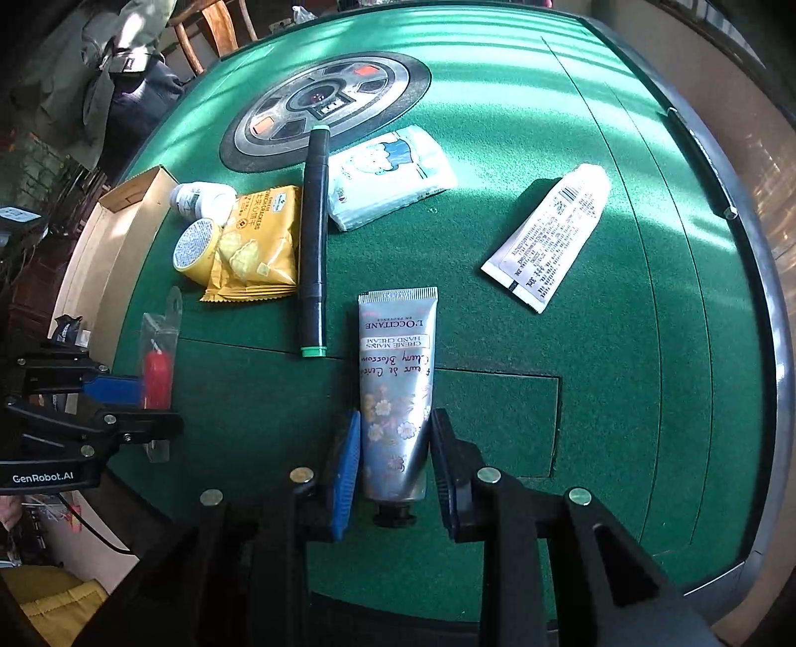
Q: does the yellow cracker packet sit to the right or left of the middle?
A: left
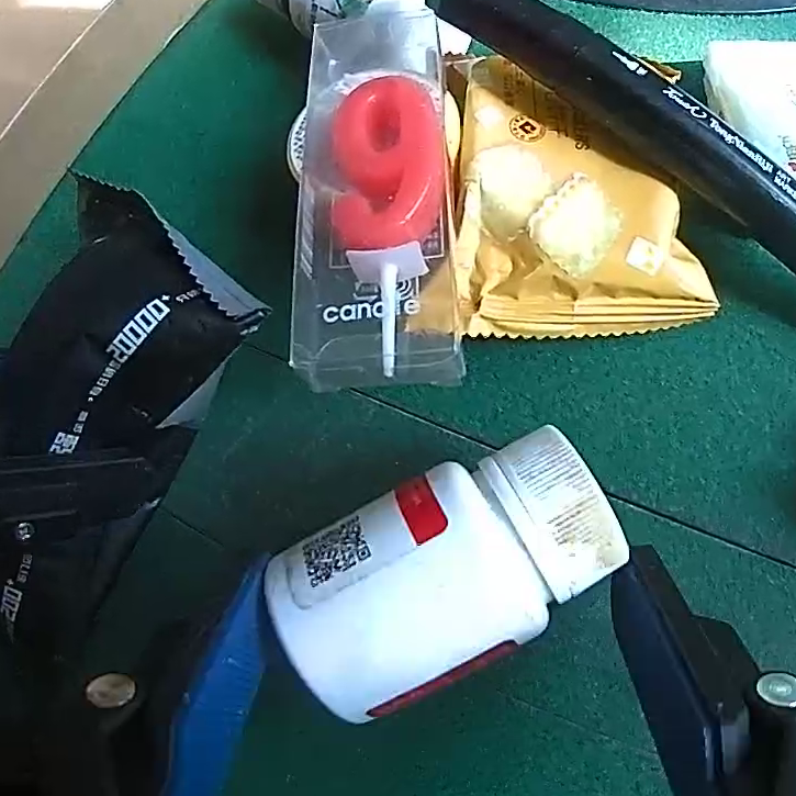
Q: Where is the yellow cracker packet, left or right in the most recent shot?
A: right
